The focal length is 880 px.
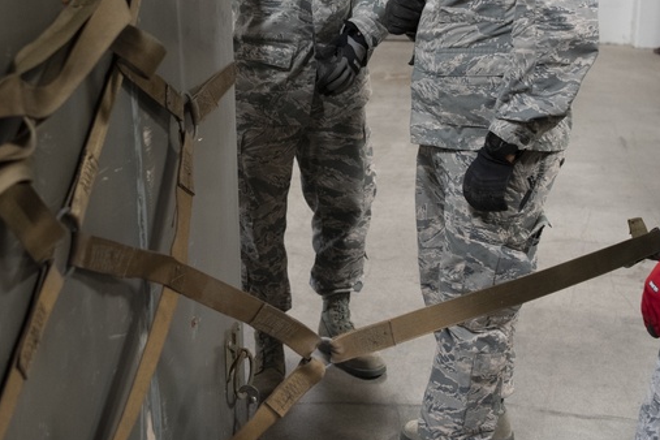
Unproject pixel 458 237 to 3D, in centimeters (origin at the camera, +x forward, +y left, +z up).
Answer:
(224, -32, -4)

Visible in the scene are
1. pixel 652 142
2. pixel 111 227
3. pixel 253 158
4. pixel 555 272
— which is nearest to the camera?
pixel 111 227

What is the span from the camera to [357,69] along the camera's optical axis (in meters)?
2.71

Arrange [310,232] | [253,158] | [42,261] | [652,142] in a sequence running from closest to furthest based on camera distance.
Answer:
[42,261], [253,158], [310,232], [652,142]

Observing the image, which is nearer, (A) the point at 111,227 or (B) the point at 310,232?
(A) the point at 111,227

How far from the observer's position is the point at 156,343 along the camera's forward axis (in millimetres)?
1268

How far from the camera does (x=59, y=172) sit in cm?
107

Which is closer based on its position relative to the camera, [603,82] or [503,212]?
[503,212]

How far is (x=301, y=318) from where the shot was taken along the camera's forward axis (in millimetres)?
3408

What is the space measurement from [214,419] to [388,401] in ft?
3.90

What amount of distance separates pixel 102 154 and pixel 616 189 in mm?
4068

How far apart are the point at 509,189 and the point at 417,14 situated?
639mm

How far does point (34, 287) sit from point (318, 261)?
2.06 meters

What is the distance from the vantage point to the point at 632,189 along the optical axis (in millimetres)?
4814

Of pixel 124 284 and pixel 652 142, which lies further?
pixel 652 142

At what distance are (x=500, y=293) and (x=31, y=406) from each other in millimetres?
921

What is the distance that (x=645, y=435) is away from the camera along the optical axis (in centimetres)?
172

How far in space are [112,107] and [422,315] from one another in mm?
715

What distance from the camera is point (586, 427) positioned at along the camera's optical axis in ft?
9.11

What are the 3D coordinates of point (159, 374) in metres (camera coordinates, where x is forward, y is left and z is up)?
(1.48, 0.28, -0.26)

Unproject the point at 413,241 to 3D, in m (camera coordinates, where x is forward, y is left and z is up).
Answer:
(4.16, -0.38, -0.10)

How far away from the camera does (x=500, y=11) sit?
2148mm

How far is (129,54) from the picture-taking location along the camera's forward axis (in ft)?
3.79
